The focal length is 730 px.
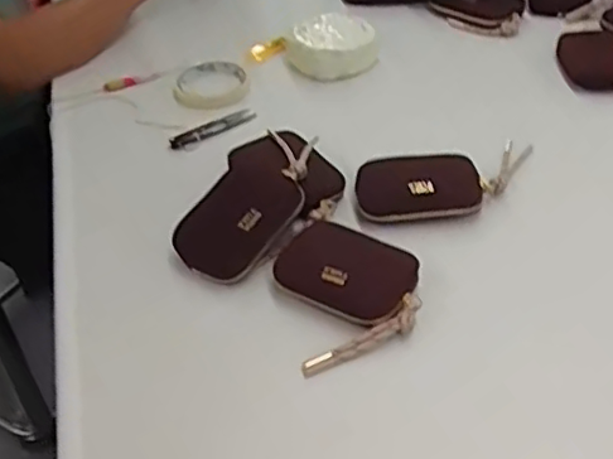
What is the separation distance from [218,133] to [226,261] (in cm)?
22.4

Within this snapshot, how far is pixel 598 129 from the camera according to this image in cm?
75.7

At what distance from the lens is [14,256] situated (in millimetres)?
1121

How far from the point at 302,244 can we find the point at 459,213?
0.151 metres

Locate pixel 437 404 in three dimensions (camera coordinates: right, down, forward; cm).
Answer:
(9.2, 12.3, 50.7)

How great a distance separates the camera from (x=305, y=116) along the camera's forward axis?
0.827m

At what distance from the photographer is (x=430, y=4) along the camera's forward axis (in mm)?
1033

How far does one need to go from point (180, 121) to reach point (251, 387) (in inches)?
14.83

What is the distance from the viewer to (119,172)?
737 mm

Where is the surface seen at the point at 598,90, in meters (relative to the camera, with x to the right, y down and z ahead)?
(0.330, -0.157, 0.823)

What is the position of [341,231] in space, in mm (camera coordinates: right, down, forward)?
(31, 2, 646)

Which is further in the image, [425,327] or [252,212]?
[252,212]

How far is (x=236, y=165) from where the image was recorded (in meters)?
0.699

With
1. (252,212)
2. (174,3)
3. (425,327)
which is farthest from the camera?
(174,3)

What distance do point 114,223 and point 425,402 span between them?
1.084 ft

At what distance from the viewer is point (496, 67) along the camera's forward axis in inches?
34.13

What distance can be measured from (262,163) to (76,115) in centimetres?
28.9

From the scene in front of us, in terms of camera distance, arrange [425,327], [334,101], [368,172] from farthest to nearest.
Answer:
[334,101] > [368,172] > [425,327]

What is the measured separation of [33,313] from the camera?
5.987ft

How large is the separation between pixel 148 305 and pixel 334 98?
1.224 ft

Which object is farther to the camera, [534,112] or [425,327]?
[534,112]

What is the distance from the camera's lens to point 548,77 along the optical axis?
84.3 cm

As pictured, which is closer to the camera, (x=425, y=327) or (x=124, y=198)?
(x=425, y=327)
